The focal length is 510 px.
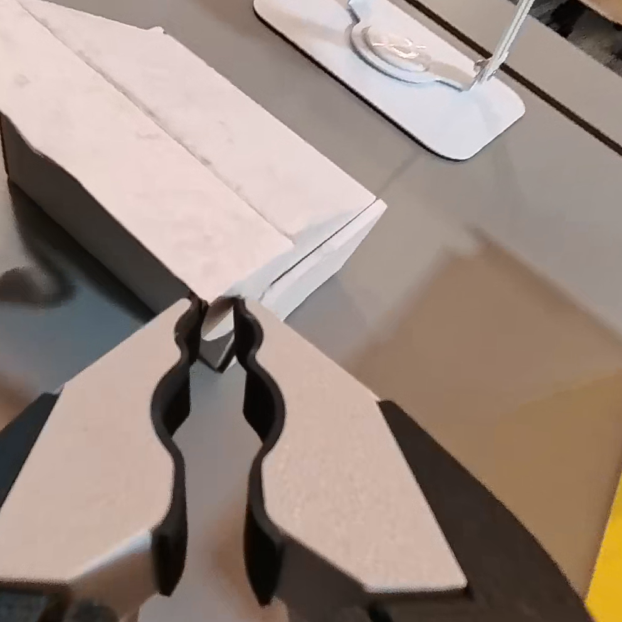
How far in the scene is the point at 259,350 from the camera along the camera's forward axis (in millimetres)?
107

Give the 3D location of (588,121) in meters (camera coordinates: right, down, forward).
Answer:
(0.255, -0.178, 0.554)

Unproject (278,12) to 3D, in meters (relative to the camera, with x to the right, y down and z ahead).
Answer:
(-0.033, -0.250, 0.445)

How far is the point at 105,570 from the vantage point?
59 mm

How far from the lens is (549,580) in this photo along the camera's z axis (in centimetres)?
6.9

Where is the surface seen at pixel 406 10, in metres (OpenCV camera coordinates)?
(0.088, -0.299, 0.554)

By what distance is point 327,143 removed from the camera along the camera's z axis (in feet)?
1.212

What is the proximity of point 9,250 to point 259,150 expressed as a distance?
12.6 cm

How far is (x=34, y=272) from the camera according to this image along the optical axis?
0.716ft

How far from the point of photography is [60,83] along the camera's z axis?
16.3 centimetres

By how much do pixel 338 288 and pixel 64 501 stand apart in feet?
0.769

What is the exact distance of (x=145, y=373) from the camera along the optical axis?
0.095 metres

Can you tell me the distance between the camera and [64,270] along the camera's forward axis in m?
0.226

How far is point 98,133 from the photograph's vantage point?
0.513 feet
